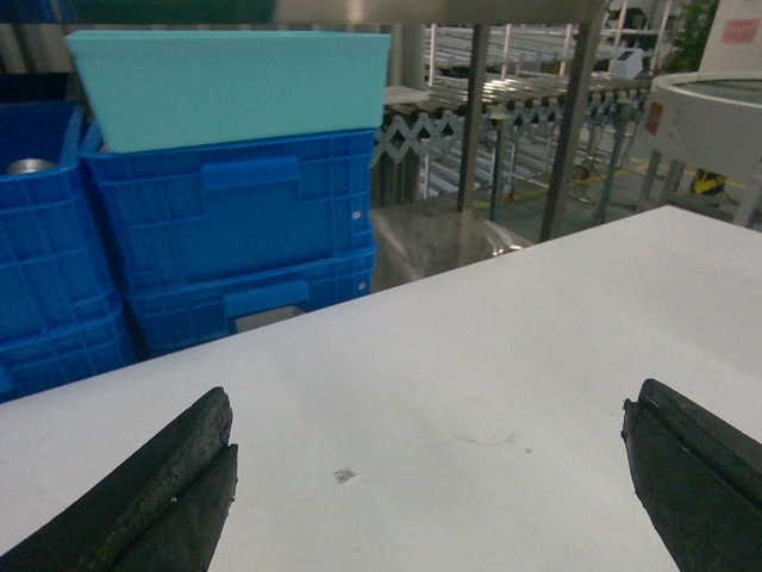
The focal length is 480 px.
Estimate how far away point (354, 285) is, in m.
0.674
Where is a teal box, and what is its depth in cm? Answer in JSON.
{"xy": [232, 84], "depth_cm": 48.1}
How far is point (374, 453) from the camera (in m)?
0.415
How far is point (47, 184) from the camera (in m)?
0.423
